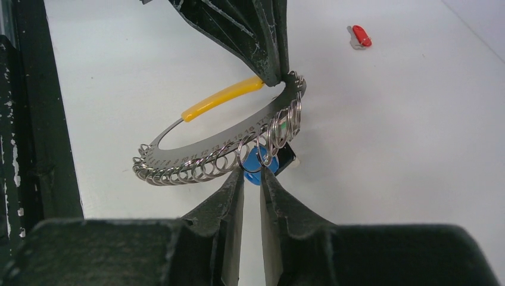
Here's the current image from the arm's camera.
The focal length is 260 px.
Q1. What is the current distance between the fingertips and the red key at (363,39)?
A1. Something like 35.7cm.

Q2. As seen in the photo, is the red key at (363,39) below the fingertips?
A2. No.

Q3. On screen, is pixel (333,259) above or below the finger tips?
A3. In the picture, pixel (333,259) is below the finger tips.

